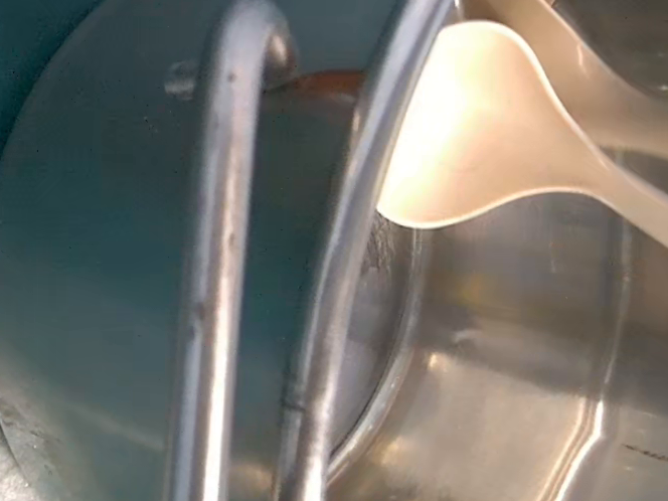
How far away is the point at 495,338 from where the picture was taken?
0.348 m

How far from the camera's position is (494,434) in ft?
1.107

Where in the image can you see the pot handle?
[213,265]

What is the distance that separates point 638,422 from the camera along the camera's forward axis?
0.311 meters

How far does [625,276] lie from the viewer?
0.315 metres

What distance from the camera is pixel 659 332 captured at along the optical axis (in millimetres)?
308
